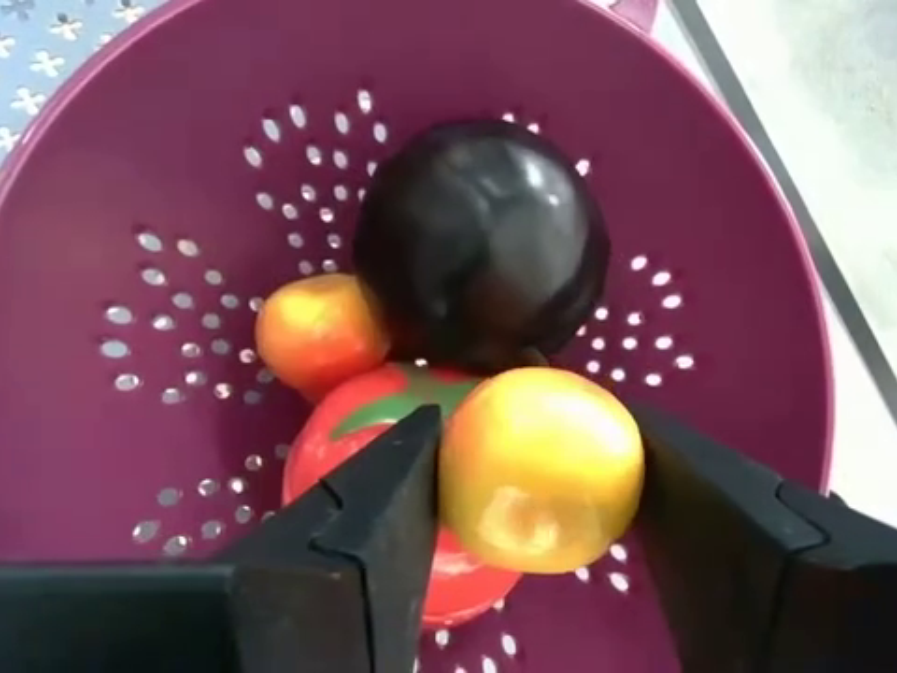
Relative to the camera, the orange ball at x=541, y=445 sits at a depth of 3.4 in.
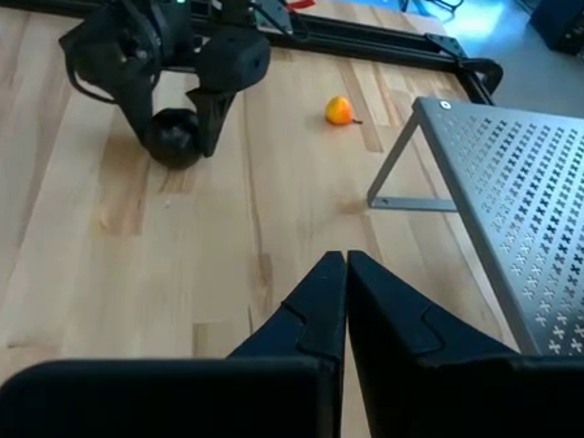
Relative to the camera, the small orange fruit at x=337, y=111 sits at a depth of 20.1 in.
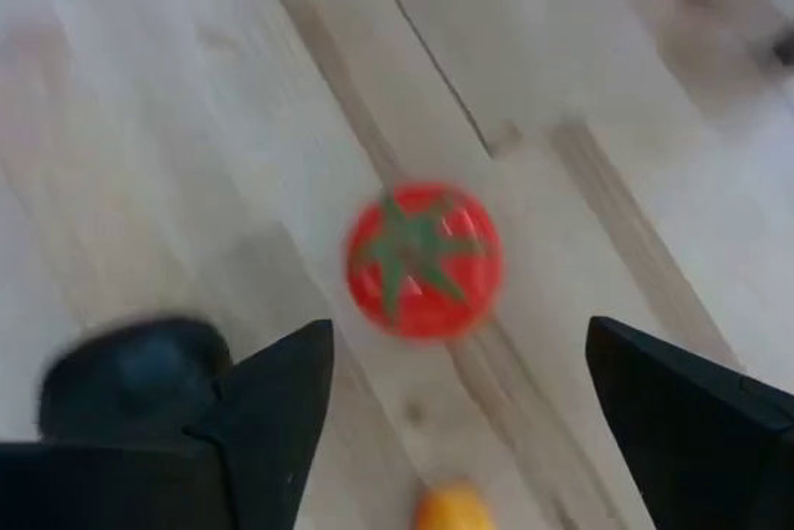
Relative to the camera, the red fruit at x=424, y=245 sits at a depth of 5.8 in.
